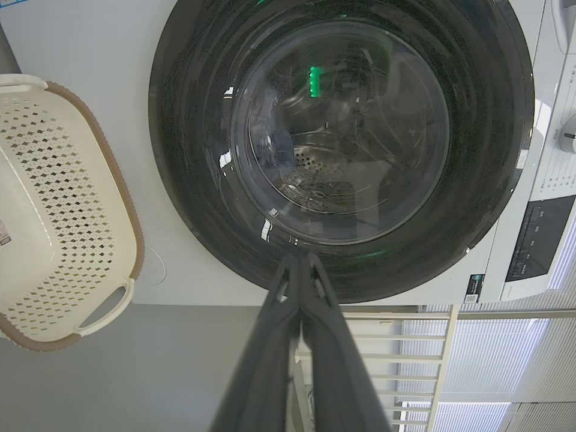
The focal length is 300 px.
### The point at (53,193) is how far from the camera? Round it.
18 in.

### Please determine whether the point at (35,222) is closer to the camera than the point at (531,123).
Nope.

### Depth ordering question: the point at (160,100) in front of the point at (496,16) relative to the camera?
Nope.

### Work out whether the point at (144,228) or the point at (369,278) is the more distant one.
The point at (144,228).

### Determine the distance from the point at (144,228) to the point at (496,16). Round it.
22 in.

